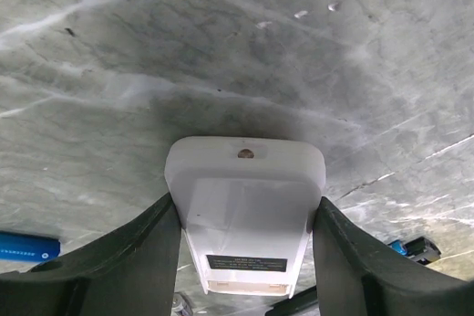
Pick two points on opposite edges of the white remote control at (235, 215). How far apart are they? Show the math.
Real size: about 5.0 cm
Edges: (178, 212), (311, 219)
Apparent size = sqrt((311 - 178)^2 + (219 - 212)^2) = 133 px
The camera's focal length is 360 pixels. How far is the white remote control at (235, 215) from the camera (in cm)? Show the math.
Distance = focal length * real size / apparent size = 360 * 5.0 / 133 = 13.5 cm
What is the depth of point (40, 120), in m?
0.10
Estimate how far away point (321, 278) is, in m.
0.12
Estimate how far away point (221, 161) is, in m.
0.12
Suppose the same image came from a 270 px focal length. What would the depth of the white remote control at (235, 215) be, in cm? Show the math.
Distance = focal length * real size / apparent size = 270 * 5.0 / 133 = 10.2 cm
